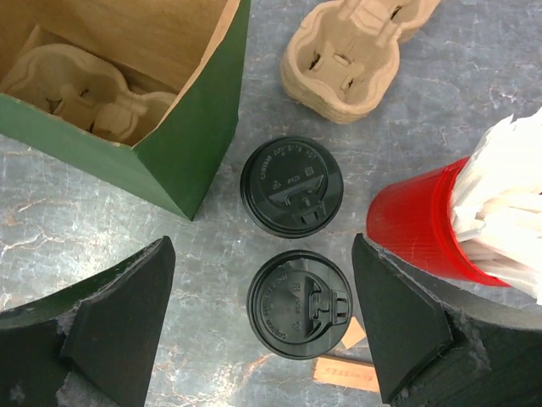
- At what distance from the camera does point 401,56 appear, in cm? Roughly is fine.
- around 45 centimetres
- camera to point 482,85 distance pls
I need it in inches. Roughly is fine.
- around 18 inches
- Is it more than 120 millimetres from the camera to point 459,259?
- yes
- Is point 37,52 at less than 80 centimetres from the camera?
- yes
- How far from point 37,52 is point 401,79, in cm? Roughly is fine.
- around 39 centimetres
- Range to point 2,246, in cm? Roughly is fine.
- around 37 centimetres
